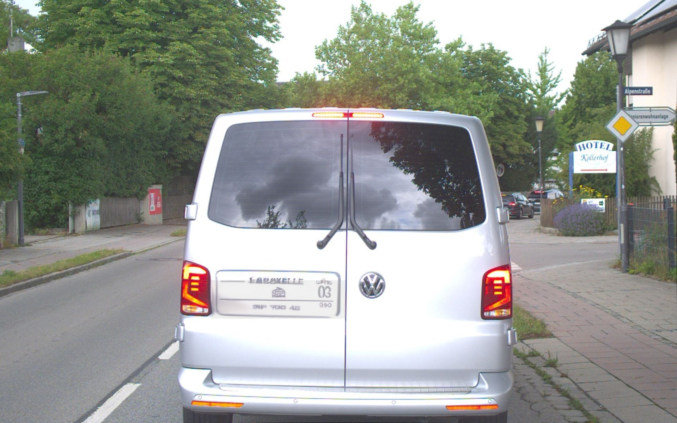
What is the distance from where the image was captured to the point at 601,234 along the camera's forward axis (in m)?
35.4

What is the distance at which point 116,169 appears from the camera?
39902 mm

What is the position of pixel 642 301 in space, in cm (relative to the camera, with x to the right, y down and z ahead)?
(385, 117, 1519)

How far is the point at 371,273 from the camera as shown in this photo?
6.21 metres

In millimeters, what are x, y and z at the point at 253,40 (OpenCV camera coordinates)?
(-3621, -7250, 52828)

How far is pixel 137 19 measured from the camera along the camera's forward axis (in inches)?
1891

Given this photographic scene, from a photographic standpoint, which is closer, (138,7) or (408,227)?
(408,227)

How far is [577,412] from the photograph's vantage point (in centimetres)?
842

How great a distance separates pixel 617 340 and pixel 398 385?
21.2 ft

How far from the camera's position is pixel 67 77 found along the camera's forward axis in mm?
36721

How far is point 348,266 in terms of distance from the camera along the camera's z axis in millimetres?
6192

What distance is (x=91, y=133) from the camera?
119 feet

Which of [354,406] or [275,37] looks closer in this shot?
[354,406]

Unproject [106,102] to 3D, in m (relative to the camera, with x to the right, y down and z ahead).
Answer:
(-6.86, -3.11, 36.05)

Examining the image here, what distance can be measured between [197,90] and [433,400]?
42.6 m

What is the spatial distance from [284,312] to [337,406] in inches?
21.6

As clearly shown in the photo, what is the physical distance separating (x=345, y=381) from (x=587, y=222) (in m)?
30.5

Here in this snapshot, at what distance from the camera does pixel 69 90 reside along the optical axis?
40.2m

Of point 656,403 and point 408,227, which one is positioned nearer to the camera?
point 408,227

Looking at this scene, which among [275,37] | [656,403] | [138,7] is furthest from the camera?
[275,37]

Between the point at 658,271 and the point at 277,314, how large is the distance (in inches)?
542

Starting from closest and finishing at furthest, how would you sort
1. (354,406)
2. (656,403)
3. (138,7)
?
(354,406), (656,403), (138,7)

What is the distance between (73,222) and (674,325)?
27.2 metres
